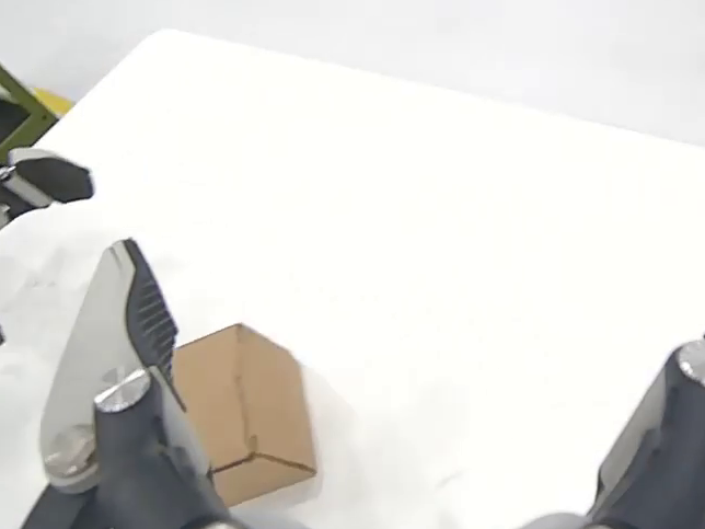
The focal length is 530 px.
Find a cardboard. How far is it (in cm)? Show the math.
Location: (240, 390)
Edge pixels: (220, 331), (279, 487)
Apparent span = √((279 − 220)² + (487 − 331)²) = 167 px
Real span ≈ 10.2 cm
Depth = focal length × real span / apparent span = 530 × 10.2 / 167 = 32.4 cm
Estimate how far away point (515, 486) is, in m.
0.302
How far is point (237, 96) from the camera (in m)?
0.580
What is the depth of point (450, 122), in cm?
47.8
